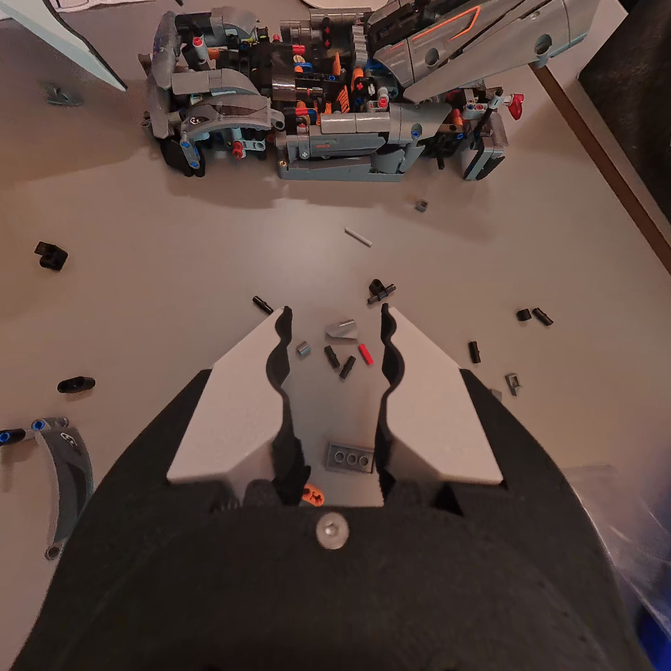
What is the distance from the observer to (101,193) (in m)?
0.206

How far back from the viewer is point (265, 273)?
0.207m

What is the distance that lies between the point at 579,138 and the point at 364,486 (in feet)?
1.243

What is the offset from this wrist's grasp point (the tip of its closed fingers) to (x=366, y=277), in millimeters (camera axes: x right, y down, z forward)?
(23, -30, 63)

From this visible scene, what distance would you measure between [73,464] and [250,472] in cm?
15.7

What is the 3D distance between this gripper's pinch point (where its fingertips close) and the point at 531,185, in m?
0.240

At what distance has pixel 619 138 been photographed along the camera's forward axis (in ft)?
0.918

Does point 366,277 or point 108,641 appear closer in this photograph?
point 108,641

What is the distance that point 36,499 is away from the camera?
0.518ft

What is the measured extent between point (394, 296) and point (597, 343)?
0.168 m

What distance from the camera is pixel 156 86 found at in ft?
0.626

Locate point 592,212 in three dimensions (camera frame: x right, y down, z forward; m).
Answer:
(0.234, -0.112, 0.257)

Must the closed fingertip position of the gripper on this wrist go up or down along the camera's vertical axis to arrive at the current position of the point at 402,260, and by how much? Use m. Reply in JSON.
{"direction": "up", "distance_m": 0.044}

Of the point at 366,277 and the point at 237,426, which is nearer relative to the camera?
the point at 237,426

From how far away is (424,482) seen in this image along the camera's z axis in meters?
0.065

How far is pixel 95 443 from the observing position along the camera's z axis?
16.8 centimetres

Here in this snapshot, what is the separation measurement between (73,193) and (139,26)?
0.174m

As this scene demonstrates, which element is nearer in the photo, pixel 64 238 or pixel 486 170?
pixel 64 238

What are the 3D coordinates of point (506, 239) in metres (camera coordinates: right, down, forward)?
(0.145, -0.081, 0.239)

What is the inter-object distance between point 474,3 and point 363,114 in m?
0.081

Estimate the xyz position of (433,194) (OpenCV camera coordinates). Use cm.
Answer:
(8.4, -12.1, 24.2)

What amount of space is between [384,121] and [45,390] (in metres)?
0.279

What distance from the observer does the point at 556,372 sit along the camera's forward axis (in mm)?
215

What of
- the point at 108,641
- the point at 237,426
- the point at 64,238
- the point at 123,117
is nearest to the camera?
the point at 108,641

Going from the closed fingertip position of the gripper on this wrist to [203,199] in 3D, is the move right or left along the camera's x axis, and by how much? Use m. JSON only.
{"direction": "left", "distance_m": 0.102}

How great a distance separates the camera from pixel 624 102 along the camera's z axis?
10.56 inches

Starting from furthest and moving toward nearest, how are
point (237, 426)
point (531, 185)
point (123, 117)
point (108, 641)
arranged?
point (531, 185) > point (123, 117) > point (237, 426) > point (108, 641)
